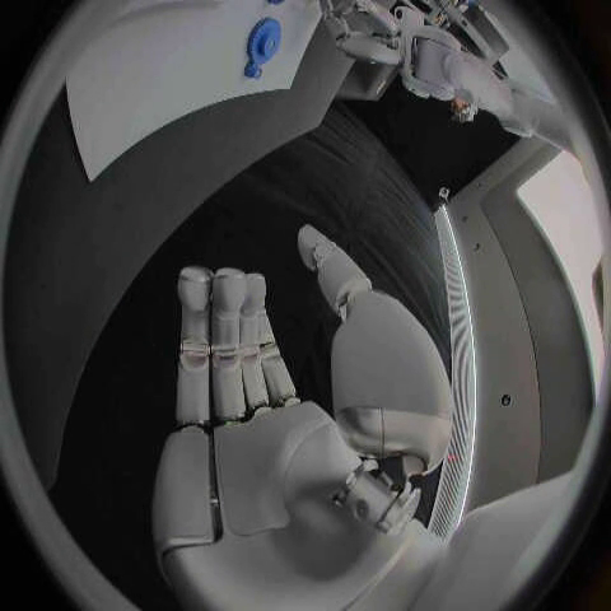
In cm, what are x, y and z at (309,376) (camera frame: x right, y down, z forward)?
(3.3, 19.3, 56.5)

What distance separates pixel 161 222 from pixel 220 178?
15.4 cm

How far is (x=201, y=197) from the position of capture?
0.282m

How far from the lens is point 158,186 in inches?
6.45

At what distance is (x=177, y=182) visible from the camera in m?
0.196

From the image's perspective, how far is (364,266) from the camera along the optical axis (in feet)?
2.886

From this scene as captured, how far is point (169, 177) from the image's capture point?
17.5cm

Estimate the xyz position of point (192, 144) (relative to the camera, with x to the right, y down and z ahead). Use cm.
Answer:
(-15.5, -18.6, 17.6)

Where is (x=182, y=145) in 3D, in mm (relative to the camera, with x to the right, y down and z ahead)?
(-160, -174, 161)

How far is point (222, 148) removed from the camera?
0.793ft

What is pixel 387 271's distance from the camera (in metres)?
0.999

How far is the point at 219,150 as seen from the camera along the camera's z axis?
0.241 metres

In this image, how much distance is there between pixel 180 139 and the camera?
150mm
